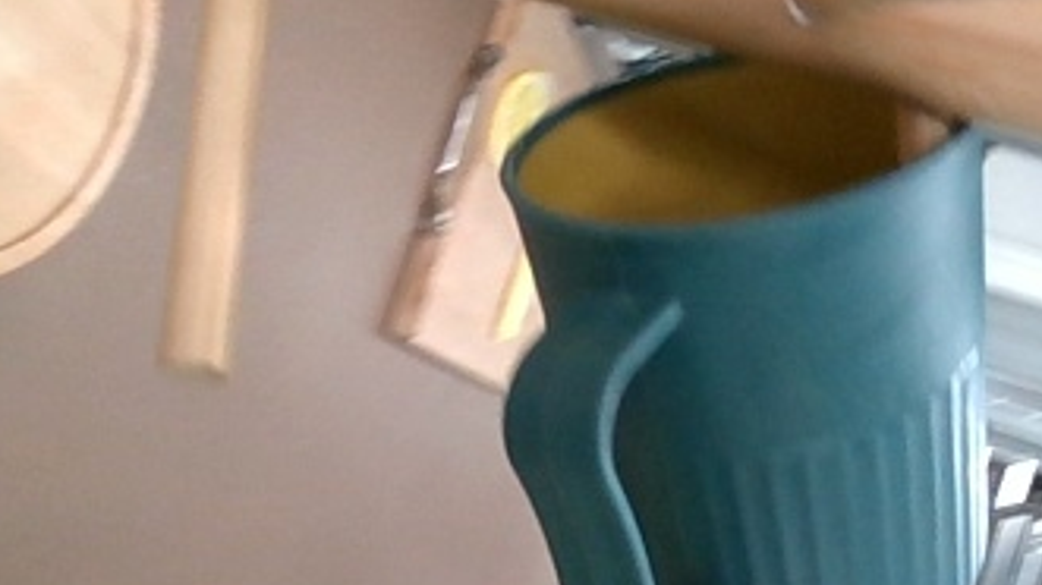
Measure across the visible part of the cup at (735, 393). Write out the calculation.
Real size ~ 7.5 cm
Edge pixels: (511, 393), (980, 393)
Size in pixels = 980 - 511 = 469 px
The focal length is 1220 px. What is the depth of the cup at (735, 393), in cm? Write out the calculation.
Depth = focal length * real size / size in pixels = 1220 * 7.5 / 469 = 19.5 cm
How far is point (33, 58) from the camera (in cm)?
34.1
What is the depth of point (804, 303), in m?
0.169
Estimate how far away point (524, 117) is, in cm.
76.4
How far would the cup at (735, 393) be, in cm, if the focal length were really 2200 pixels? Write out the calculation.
Depth = focal length * real size / size in pixels = 2200 * 7.5 / 469 = 35.2 cm
